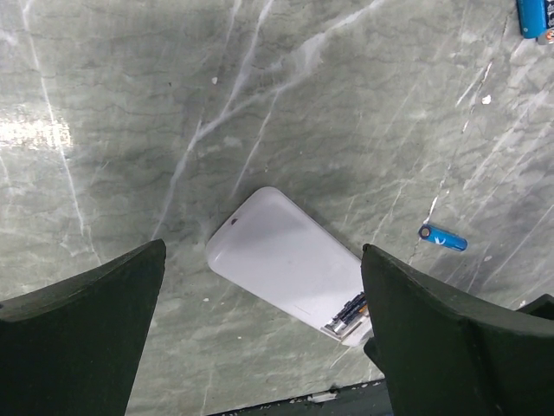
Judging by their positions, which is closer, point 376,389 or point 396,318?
point 396,318

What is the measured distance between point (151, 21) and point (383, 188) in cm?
15.3

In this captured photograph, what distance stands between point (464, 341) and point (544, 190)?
0.264 meters

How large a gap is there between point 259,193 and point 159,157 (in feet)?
0.168

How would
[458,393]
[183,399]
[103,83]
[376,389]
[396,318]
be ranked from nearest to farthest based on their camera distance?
[458,393]
[396,318]
[103,83]
[183,399]
[376,389]

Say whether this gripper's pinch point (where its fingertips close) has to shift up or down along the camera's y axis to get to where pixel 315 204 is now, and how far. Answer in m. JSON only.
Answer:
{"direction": "up", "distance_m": 0.021}

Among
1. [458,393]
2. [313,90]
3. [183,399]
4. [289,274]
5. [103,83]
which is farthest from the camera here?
[183,399]

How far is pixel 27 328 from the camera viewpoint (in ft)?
0.219

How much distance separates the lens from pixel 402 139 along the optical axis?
0.648ft

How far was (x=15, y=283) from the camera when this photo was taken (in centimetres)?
16.3

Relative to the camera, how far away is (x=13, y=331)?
0.207ft

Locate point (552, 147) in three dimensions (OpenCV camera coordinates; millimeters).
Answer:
(202, -45, 244)

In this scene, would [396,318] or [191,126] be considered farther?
[191,126]

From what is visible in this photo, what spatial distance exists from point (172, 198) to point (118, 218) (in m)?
0.028

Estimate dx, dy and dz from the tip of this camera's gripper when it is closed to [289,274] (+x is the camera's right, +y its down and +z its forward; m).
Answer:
(0.014, 0.019, 0.043)

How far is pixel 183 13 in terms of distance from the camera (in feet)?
0.439

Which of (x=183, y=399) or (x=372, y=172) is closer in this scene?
(x=372, y=172)

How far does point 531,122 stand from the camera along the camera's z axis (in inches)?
8.86

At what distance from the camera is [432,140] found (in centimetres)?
20.5

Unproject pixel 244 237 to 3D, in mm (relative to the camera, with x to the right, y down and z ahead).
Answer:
(-16, 14, 173)

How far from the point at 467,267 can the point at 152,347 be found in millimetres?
248

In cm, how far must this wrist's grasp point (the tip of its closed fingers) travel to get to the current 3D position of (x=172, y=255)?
6.1

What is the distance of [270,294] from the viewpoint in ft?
0.639

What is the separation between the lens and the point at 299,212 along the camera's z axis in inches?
7.06

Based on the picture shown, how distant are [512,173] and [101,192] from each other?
0.267 meters

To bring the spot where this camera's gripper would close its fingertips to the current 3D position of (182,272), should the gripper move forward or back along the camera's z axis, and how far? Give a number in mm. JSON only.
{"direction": "forward", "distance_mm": 42}

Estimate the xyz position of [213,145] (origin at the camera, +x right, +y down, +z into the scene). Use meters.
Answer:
(-0.030, -0.031, 0.163)
